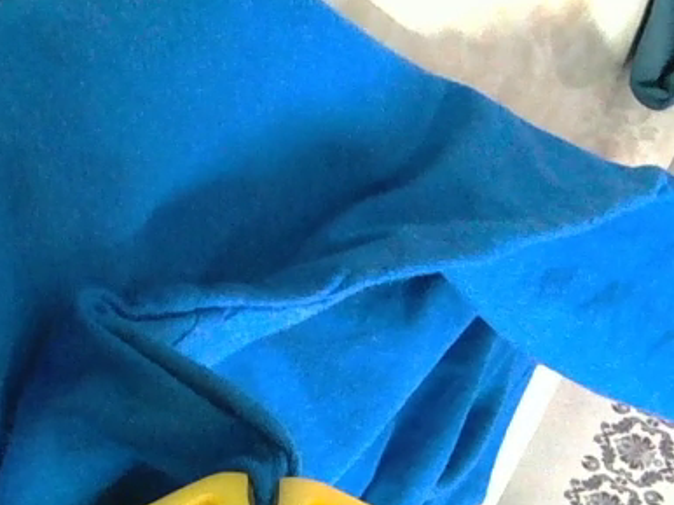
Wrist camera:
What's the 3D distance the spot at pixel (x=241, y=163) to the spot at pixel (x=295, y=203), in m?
~0.018 meters
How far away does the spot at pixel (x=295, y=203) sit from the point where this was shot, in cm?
14.4 centimeters, roughly.
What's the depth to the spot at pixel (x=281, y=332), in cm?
Maybe 18.8 centimeters.
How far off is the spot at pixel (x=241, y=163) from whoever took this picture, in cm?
12.9 centimeters from the camera.
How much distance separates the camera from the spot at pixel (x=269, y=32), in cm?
Roughly 12.5 centimeters.
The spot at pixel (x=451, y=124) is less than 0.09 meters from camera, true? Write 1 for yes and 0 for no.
0
